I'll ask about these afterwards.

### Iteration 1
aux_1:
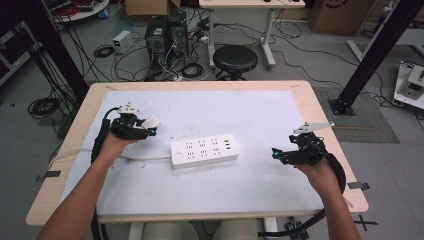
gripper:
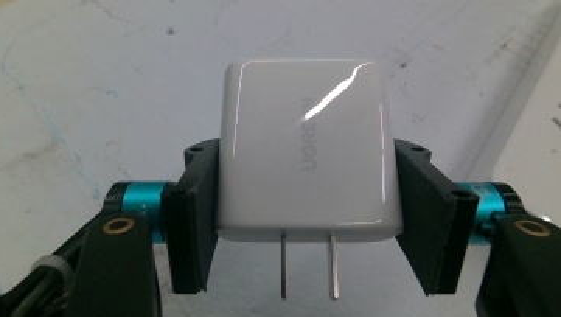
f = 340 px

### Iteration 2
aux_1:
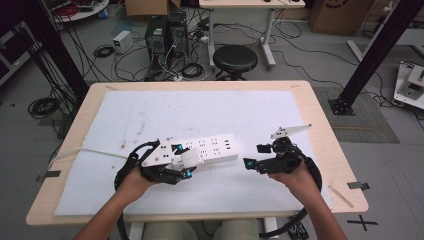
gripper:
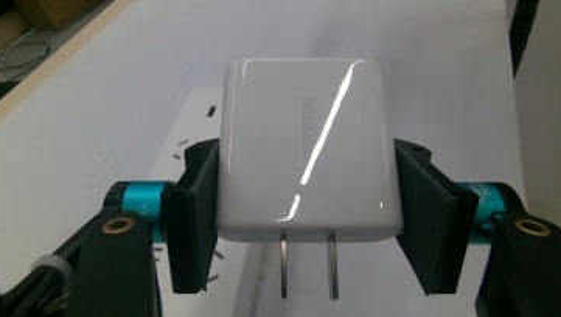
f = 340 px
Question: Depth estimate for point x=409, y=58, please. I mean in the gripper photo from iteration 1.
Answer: 8.5 inches.

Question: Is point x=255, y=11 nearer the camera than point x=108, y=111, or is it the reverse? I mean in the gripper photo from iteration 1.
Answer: Point x=108, y=111.

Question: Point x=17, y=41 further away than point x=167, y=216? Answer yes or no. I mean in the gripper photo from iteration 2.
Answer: Yes.

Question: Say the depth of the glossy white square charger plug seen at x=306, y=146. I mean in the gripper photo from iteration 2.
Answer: 3.1 inches.

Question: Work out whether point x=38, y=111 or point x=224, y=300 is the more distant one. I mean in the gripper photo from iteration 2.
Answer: Point x=38, y=111.

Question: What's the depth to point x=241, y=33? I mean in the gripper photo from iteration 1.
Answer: 8.7 inches.

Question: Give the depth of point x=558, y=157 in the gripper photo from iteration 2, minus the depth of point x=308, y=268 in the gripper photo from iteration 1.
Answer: 28.0 inches.

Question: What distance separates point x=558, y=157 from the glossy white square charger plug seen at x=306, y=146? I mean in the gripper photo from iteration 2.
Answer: 41.2 inches.

